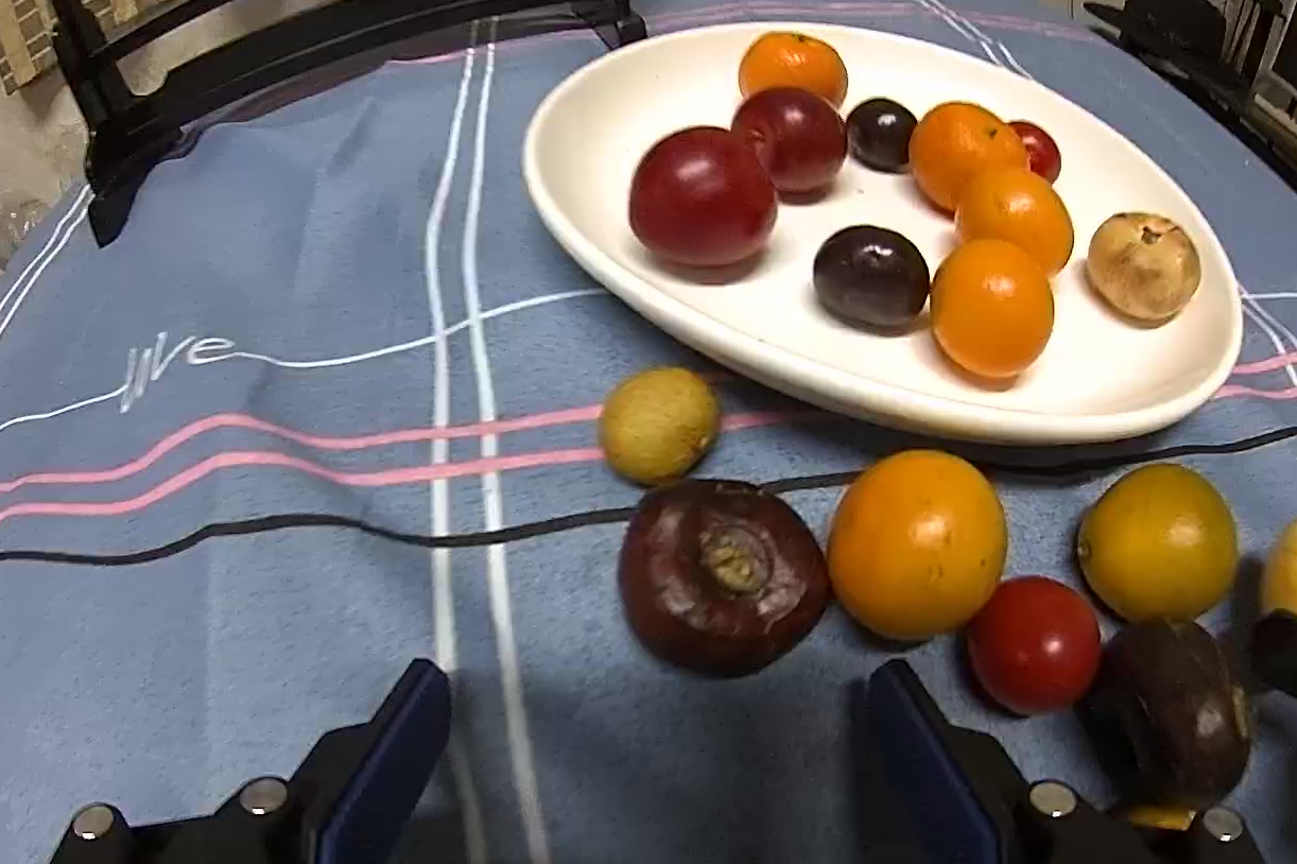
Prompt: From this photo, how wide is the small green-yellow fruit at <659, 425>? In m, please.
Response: about 0.029 m

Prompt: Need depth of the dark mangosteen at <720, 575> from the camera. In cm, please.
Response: about 12.2 cm

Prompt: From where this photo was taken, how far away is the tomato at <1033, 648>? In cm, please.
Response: about 10.5 cm

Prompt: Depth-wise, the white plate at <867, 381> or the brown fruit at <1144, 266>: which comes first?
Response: the white plate

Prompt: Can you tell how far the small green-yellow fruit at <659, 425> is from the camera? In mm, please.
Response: about 141 mm

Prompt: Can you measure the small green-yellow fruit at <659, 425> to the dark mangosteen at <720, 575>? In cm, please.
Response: about 3.8 cm

